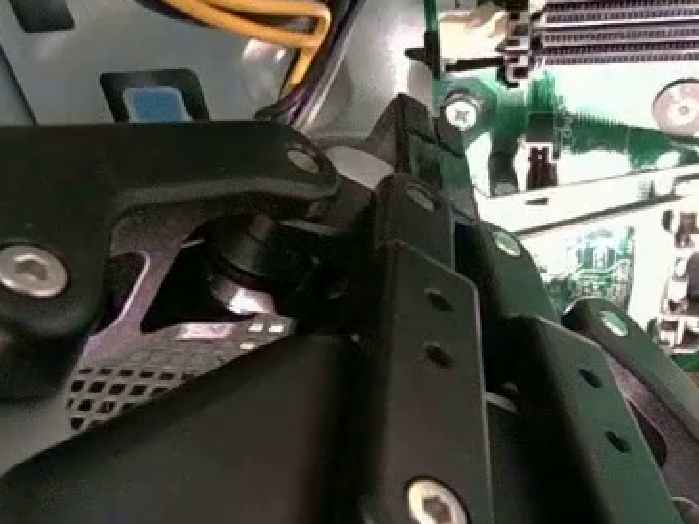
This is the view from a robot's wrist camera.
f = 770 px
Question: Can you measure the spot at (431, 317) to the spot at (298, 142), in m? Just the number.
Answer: 0.045

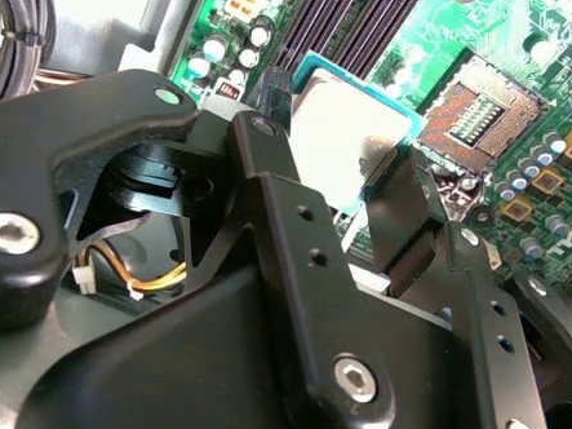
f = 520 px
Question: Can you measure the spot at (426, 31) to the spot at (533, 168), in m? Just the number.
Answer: 0.076

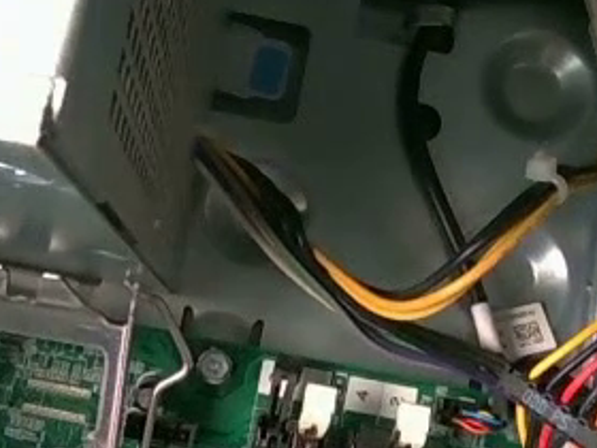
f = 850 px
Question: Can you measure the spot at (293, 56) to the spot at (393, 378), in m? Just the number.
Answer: 0.086

